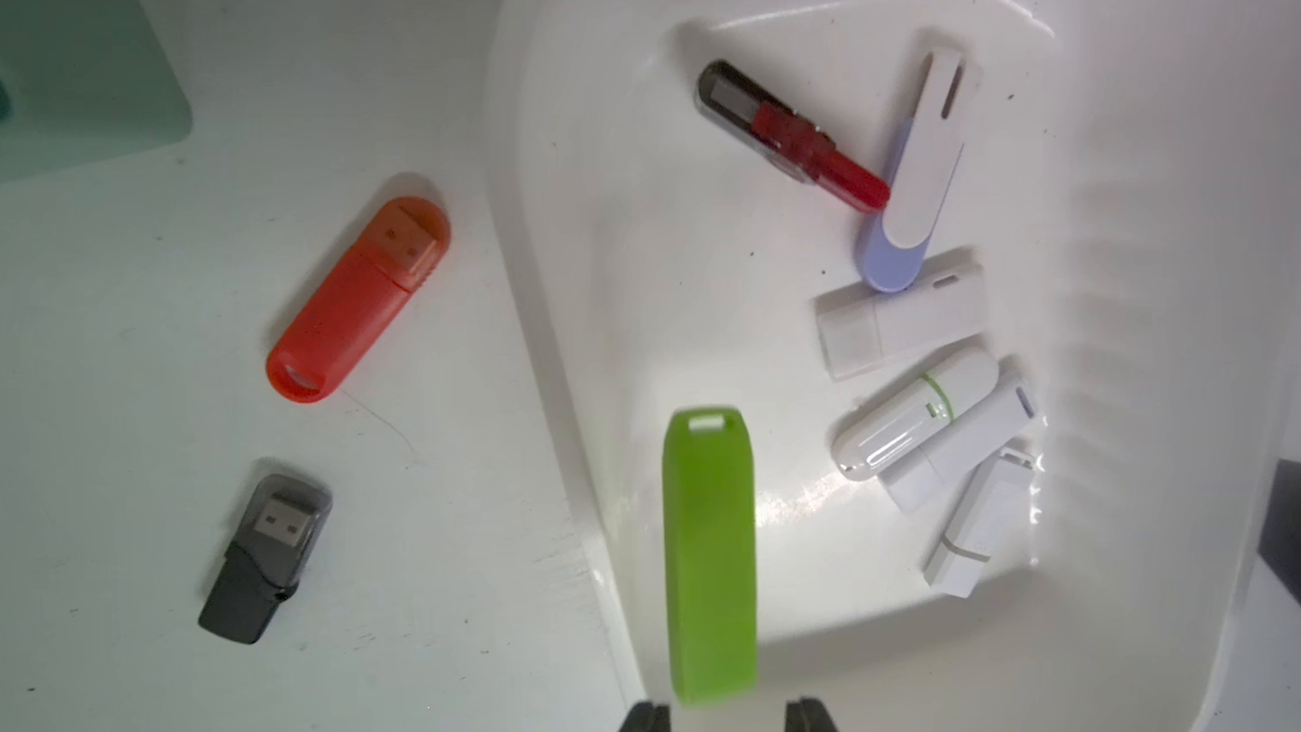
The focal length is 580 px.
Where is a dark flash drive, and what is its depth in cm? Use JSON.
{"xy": [288, 509], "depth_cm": 16.8}
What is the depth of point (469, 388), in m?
0.170
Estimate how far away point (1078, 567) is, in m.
0.214
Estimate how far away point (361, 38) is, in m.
0.138
